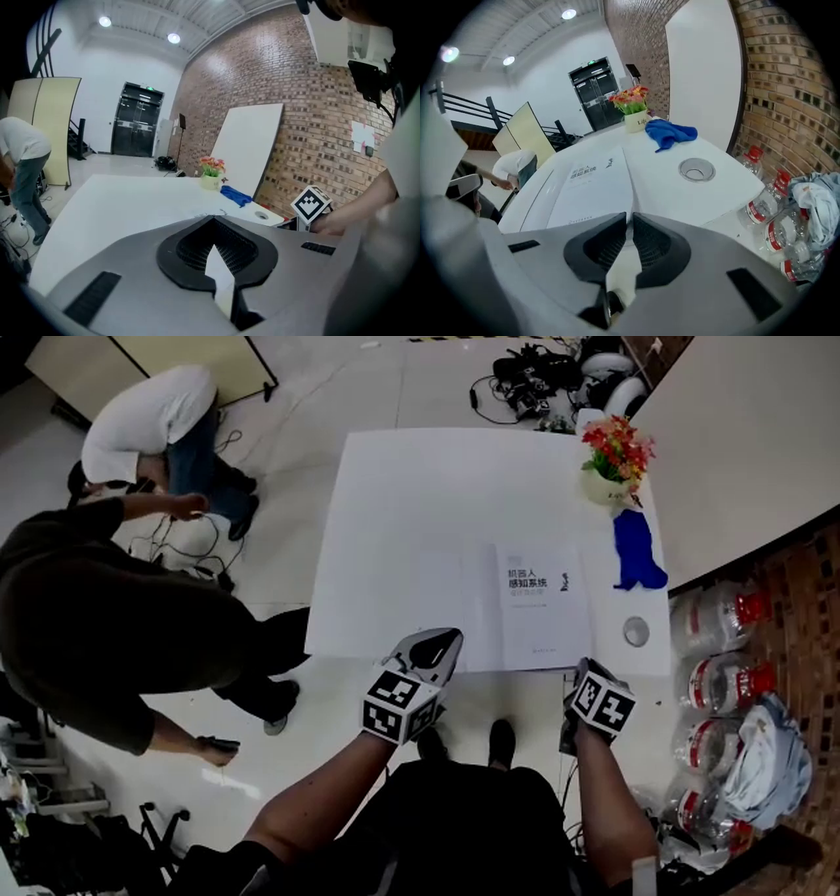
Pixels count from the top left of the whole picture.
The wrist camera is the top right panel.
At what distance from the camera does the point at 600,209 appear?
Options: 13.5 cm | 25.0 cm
13.5 cm
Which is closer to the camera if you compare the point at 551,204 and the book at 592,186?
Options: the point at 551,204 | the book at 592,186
the book at 592,186
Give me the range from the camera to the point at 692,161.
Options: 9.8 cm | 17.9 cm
17.9 cm
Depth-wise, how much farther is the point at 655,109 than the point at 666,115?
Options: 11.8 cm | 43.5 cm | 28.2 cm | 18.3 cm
43.5 cm
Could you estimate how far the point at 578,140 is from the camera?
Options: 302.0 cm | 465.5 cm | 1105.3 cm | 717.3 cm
465.5 cm
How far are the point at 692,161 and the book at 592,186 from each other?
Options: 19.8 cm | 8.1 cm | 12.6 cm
19.8 cm
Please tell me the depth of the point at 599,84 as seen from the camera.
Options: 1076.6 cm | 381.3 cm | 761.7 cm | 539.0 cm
381.3 cm
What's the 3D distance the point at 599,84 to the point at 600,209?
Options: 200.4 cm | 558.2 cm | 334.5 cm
558.2 cm
